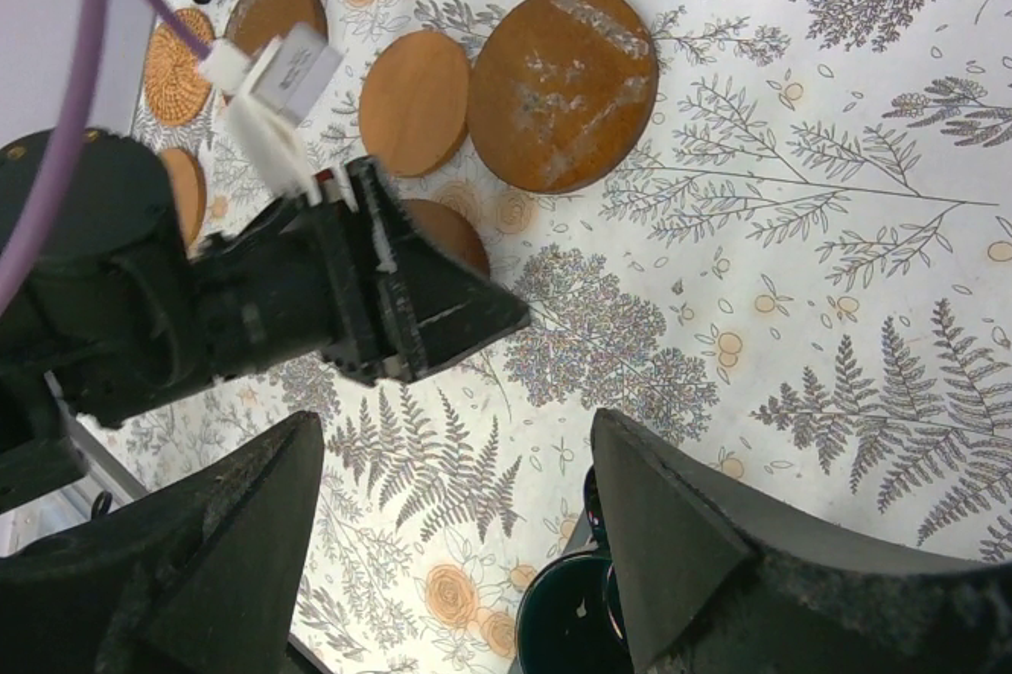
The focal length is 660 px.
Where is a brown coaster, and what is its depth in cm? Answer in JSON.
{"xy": [568, 67], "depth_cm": 34.6}
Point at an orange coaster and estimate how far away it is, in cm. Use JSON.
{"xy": [177, 90], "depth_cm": 55.6}
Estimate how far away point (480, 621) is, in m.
0.40
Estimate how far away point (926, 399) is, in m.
0.27
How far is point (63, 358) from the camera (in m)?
0.23
